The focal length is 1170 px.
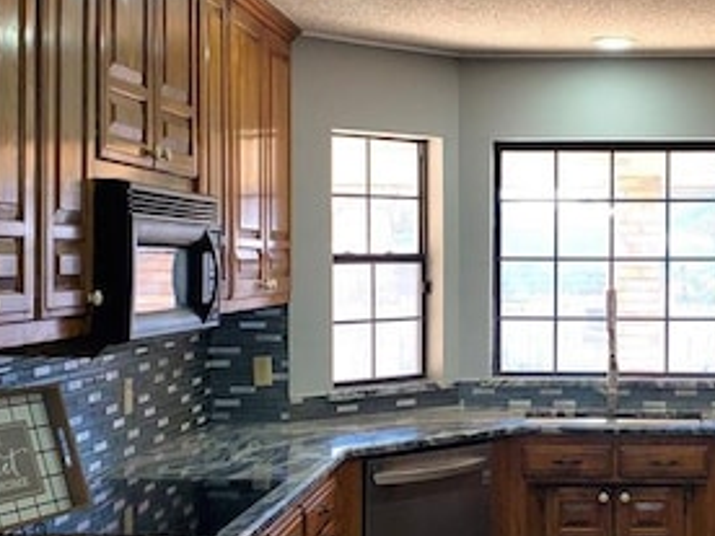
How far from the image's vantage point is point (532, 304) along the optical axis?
5147 mm

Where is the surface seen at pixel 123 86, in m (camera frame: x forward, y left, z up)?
(2.86, 0.54, 0.42)

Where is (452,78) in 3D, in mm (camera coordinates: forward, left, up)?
(5065, -411, 816)

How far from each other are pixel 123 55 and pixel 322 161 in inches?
73.2

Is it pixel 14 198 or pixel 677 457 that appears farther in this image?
pixel 677 457

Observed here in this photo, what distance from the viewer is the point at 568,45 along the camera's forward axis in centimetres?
470

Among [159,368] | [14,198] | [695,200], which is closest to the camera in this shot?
[14,198]

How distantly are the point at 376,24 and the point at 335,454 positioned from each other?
1.59 metres

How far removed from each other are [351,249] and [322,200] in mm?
297

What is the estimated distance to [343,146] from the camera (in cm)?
487

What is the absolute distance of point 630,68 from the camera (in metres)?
4.95

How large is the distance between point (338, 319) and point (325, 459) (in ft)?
3.48

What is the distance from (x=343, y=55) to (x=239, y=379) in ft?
4.40

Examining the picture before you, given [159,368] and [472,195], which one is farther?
[472,195]

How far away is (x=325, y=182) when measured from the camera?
470 centimetres

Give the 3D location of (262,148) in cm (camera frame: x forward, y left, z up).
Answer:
(417, 32, 41)

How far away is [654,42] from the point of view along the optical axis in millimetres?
4558

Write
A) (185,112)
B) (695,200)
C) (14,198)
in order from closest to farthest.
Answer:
1. (14,198)
2. (185,112)
3. (695,200)

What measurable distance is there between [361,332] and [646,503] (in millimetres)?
1365

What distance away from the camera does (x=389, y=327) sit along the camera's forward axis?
5.02 m

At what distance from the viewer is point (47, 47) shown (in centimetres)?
245

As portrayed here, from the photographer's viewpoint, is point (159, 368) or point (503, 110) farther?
point (503, 110)

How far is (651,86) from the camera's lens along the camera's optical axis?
16.2 feet
